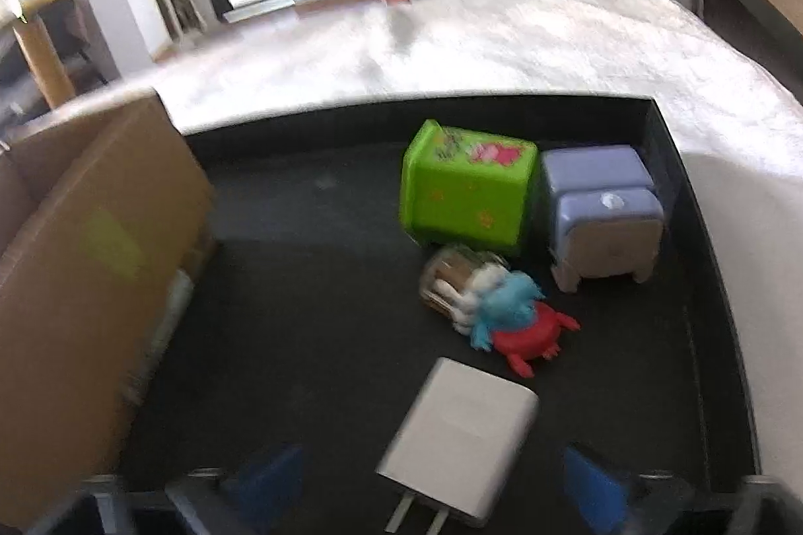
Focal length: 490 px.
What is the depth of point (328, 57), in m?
0.428
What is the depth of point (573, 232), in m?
0.165
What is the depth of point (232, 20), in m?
2.448
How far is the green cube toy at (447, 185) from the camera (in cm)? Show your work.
Actual span: about 4.8 cm
Edge pixels: (402, 176), (527, 201)
Span in pixels = sqrt((527 - 402)^2 + (201 - 176)^2) = 127 px
Depth = focal length * actual span / span in pixels = 490 * 4.8 / 127 = 18.5 cm
